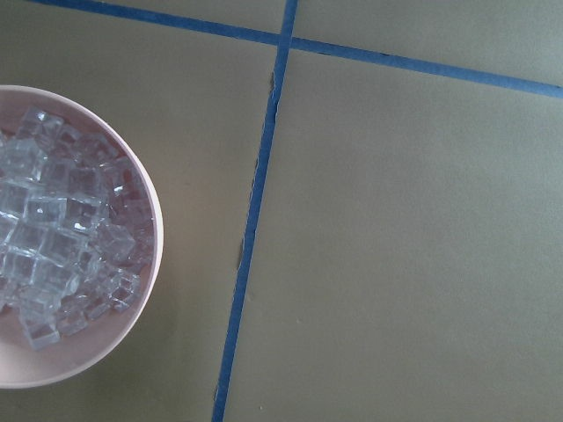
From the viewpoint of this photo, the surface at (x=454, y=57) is 363 millimetres away.
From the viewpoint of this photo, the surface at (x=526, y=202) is 369 millimetres away.
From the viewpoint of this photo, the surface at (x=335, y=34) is 361 millimetres away.
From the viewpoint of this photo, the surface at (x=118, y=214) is 315 millimetres away.
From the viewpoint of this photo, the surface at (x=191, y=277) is 366 millimetres away.
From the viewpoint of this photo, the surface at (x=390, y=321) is 371 millimetres away.
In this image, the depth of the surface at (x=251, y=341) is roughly 369 millimetres.
